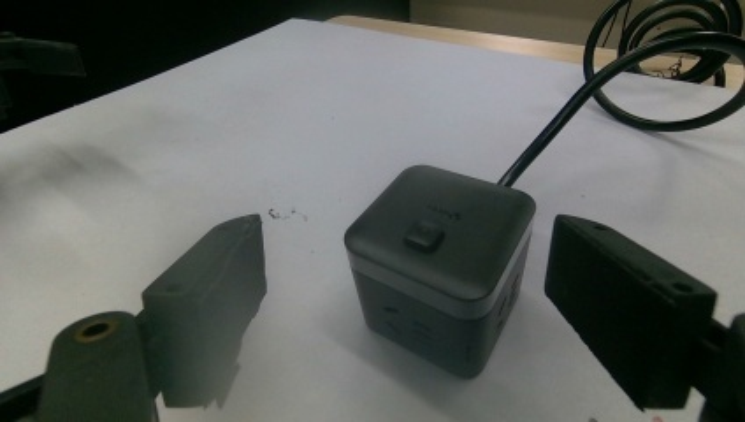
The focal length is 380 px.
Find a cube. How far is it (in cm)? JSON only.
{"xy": [440, 255], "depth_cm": 13.3}
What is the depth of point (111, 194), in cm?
29.7
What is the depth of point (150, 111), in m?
0.409
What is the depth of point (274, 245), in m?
0.231
